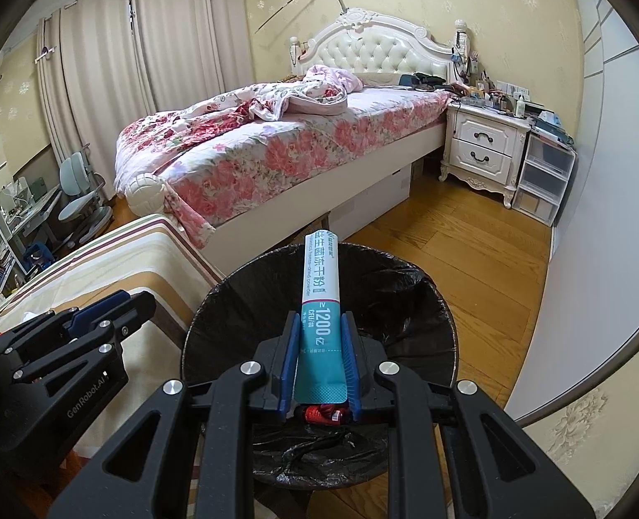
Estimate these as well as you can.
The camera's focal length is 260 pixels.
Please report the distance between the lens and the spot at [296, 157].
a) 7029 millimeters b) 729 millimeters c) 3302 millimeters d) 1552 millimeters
b) 729 millimeters
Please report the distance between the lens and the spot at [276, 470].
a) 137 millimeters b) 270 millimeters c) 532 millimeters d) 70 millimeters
a) 137 millimeters
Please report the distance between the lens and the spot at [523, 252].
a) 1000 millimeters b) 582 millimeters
a) 1000 millimeters
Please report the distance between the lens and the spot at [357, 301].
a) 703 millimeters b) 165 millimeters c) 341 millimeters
c) 341 millimeters
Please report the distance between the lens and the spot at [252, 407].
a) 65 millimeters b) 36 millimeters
a) 65 millimeters
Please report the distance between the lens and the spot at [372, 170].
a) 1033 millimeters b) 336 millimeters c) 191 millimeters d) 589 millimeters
a) 1033 millimeters
